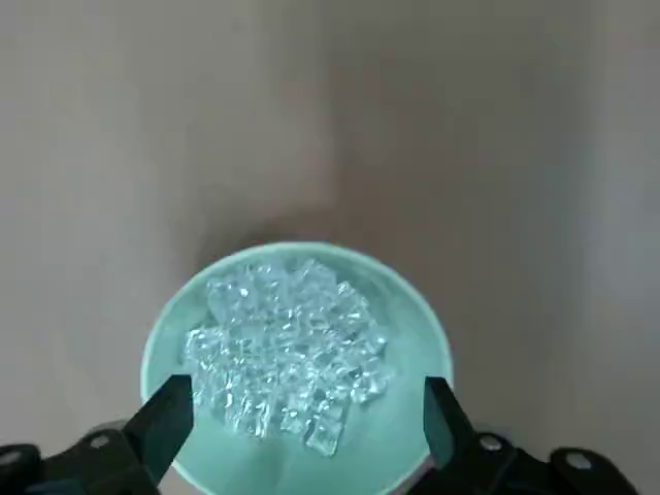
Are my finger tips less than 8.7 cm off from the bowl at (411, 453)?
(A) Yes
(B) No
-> (A) Yes
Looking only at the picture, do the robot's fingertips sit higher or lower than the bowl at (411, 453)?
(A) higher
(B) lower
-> (A) higher
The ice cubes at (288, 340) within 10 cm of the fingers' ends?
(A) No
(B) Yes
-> (B) Yes
